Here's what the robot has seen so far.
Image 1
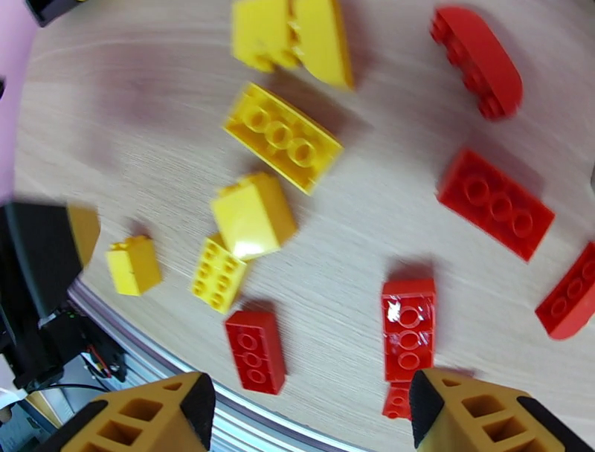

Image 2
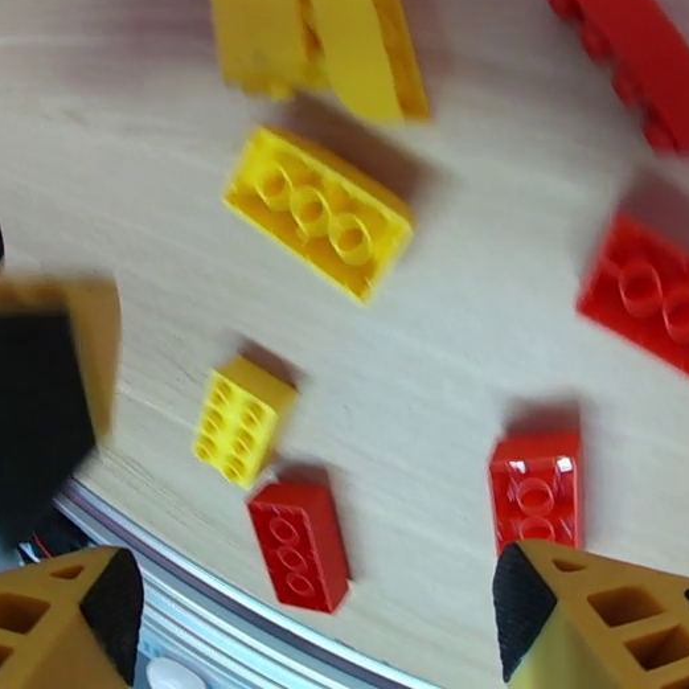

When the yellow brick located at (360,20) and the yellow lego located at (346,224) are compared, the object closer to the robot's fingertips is the yellow lego.
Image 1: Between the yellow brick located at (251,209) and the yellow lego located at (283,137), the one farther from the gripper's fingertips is the yellow lego.
